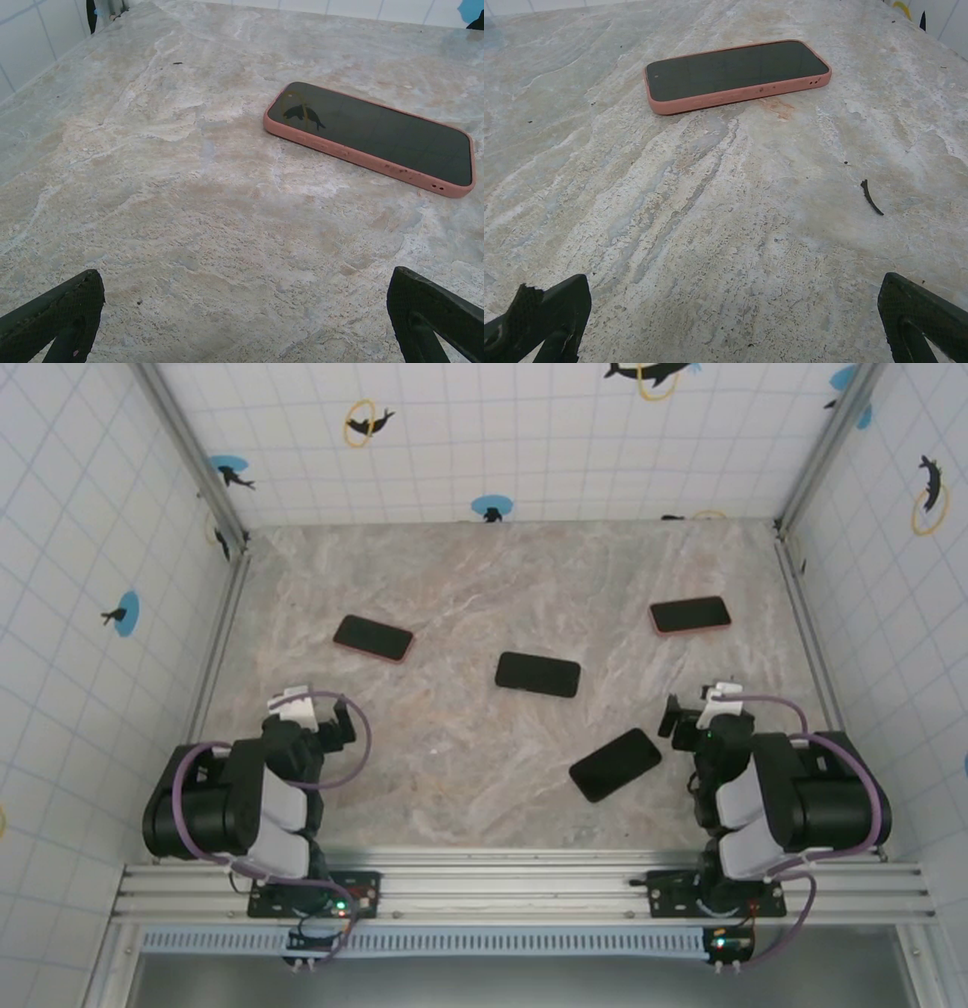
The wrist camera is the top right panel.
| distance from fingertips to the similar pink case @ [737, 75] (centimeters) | 18.5 |
